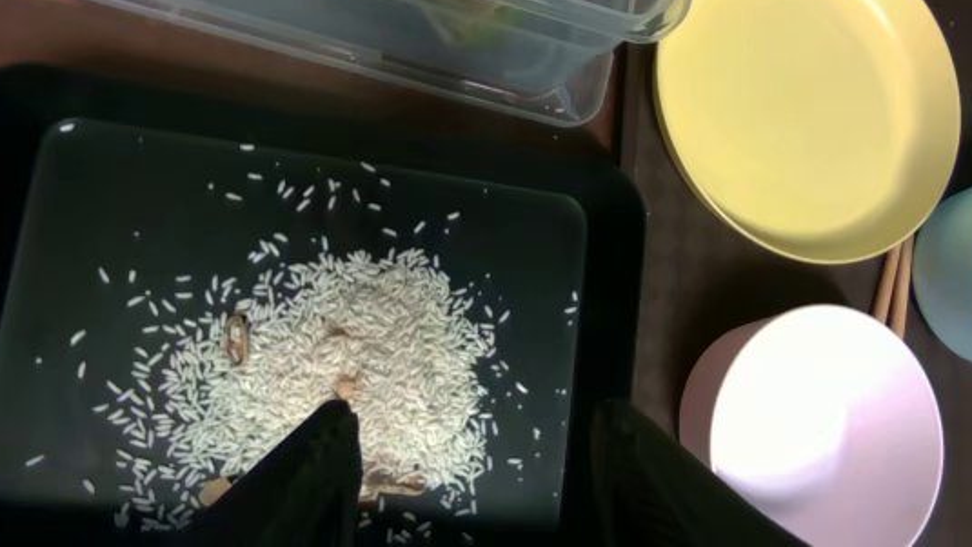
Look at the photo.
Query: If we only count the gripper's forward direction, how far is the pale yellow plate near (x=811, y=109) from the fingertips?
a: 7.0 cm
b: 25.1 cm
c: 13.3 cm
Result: b: 25.1 cm
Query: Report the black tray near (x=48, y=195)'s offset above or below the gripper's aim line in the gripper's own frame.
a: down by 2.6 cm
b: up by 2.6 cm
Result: a: down by 2.6 cm
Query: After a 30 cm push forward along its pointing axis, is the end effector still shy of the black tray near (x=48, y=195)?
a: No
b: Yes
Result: a: No
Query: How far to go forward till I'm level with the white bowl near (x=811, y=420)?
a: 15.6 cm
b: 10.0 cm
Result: a: 15.6 cm
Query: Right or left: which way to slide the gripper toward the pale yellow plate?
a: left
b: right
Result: b: right
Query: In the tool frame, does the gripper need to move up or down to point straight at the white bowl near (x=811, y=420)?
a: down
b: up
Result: a: down
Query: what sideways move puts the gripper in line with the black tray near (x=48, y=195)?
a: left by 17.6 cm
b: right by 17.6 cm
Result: a: left by 17.6 cm
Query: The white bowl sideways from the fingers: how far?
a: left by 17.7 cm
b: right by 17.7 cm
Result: b: right by 17.7 cm
